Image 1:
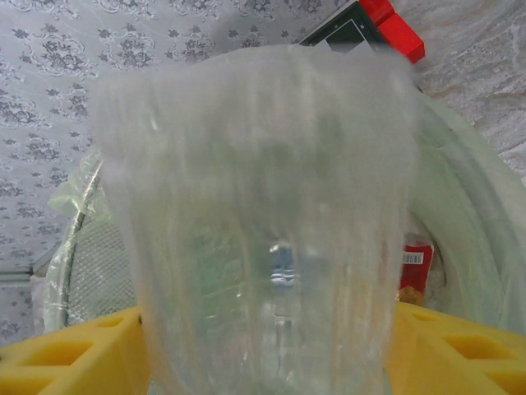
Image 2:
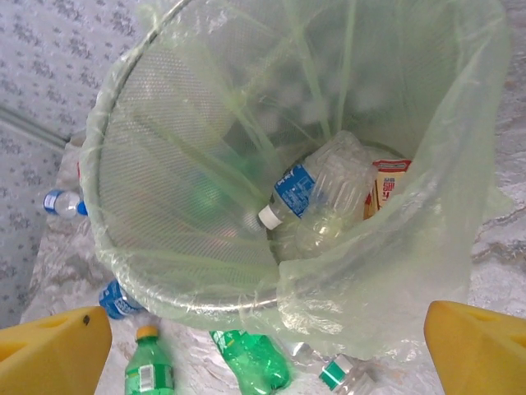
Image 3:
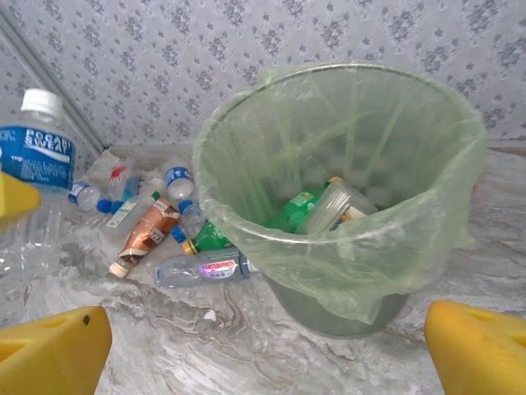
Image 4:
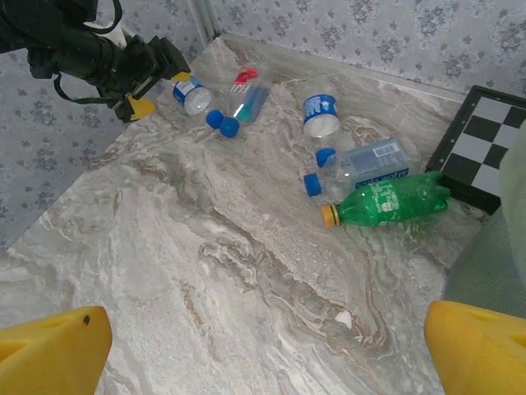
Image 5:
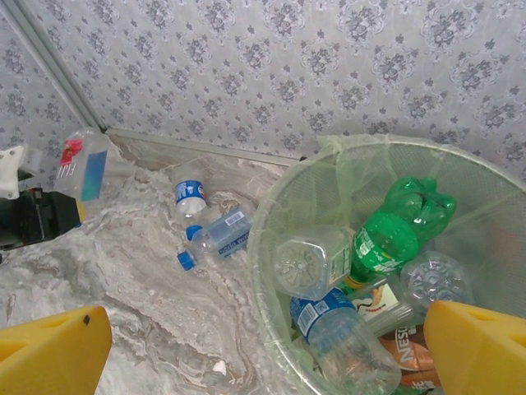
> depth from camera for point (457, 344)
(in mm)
That's 79 mm.
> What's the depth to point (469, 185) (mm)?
325 mm or so.
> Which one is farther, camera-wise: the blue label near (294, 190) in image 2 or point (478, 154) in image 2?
I'd go with the blue label near (294, 190) in image 2.
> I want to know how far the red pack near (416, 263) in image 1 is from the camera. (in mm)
It's about 322 mm away.
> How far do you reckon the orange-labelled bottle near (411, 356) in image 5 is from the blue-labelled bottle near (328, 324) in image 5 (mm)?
Just about 81 mm.
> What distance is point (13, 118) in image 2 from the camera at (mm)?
The camera is 776 mm from point (13, 118) in image 2.
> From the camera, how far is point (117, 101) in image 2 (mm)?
Somewhere near 258 mm.
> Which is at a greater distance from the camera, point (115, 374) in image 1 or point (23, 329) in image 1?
Point (23, 329) in image 1 is the farther one.
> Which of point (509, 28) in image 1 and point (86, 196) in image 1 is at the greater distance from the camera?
I think point (509, 28) in image 1.
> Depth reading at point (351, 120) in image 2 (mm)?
About 404 mm.
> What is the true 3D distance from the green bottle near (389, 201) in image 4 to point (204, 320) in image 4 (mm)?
Around 286 mm, point to point.
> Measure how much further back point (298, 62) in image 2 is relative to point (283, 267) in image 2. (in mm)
That's about 185 mm.
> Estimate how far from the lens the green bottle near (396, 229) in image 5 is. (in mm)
Roughly 307 mm from the viewpoint.
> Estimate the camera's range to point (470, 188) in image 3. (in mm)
Looks like 237 mm.
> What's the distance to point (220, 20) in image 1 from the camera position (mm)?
Maybe 443 mm.
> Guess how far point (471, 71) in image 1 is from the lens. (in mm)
Point (471, 71) in image 1 sits about 375 mm away.
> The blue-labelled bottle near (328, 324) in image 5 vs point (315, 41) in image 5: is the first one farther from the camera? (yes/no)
No.
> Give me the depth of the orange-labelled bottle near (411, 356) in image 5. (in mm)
The orange-labelled bottle near (411, 356) in image 5 sits about 301 mm away.
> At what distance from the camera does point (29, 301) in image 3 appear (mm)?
I'd say 627 mm.
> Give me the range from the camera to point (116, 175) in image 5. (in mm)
745 mm.
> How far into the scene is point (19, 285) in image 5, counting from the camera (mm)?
600 mm.
